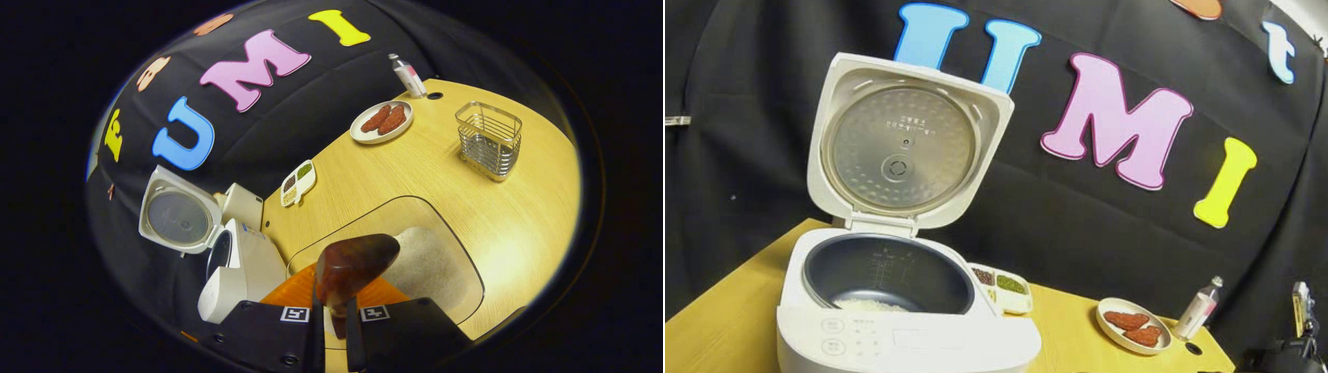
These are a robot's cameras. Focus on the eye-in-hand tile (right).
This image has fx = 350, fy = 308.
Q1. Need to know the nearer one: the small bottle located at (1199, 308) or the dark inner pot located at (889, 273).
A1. The dark inner pot.

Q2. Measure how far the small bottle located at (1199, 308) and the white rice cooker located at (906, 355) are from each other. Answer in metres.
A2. 0.818 m.

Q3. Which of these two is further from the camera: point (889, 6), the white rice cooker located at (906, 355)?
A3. Point (889, 6).

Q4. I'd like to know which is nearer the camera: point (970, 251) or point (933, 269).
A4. Point (933, 269).

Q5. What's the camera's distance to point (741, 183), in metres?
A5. 0.731 m.

